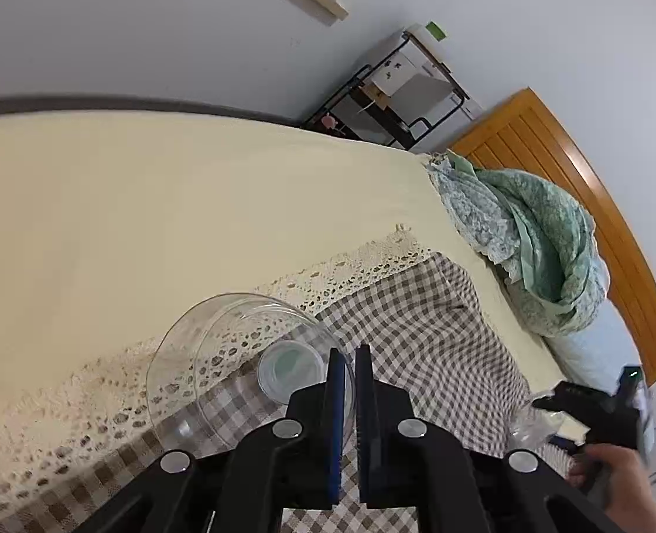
1. Identify the one closer to the camera: the surface at (307, 40) or the surface at (498, 228).
the surface at (498, 228)
2. Does the surface at (399, 421) or the surface at (148, 336) sit farther from the camera?
the surface at (148, 336)
3. Guess how far the surface at (46, 299) is from the lens. In mm, please.
~128 mm
4. How far from the camera would you say the surface at (424, 325) is? In mm, please.
~348 mm
